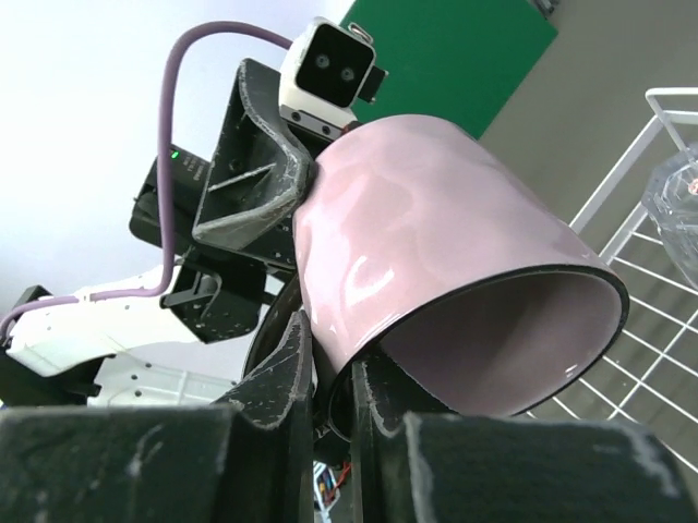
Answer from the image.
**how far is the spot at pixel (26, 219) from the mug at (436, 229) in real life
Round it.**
0.78m.

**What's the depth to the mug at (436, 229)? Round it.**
0.11m.

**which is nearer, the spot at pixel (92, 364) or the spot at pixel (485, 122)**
The spot at pixel (92, 364).

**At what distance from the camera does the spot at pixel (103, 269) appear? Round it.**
0.73m.

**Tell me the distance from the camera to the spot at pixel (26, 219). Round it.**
0.67m.

